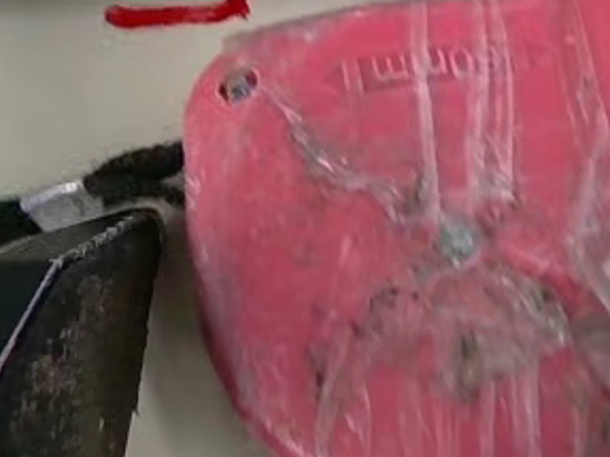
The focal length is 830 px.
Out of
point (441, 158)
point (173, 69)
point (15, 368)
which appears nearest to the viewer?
point (15, 368)

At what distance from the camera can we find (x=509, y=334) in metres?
0.082

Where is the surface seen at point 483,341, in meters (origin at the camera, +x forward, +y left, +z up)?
(0.083, -0.018, -0.011)

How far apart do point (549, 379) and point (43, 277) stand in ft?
0.160

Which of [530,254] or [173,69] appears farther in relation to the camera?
[173,69]

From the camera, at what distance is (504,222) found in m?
0.084

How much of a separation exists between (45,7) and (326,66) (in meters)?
0.045

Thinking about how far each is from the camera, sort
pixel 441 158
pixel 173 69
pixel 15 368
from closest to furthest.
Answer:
1. pixel 15 368
2. pixel 441 158
3. pixel 173 69

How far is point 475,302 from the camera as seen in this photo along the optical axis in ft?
0.273

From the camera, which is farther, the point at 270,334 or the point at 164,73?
the point at 164,73

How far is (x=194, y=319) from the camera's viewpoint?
0.107 m

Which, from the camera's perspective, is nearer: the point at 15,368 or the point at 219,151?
the point at 15,368

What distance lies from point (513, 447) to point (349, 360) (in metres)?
0.018

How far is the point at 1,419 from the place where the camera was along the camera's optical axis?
0.064 meters

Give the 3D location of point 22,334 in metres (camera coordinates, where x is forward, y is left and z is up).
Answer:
(0.068, 0.022, -0.008)

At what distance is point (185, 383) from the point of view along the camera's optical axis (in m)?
0.105

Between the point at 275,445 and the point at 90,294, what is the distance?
2.4cm

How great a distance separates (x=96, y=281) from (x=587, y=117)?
2.15 inches

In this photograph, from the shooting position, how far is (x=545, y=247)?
0.083 metres

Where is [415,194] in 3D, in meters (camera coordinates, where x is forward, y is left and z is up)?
(0.086, -0.012, 0.004)

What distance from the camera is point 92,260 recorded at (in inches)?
3.27

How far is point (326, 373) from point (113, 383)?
0.022 meters

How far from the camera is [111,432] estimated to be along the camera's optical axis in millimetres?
87
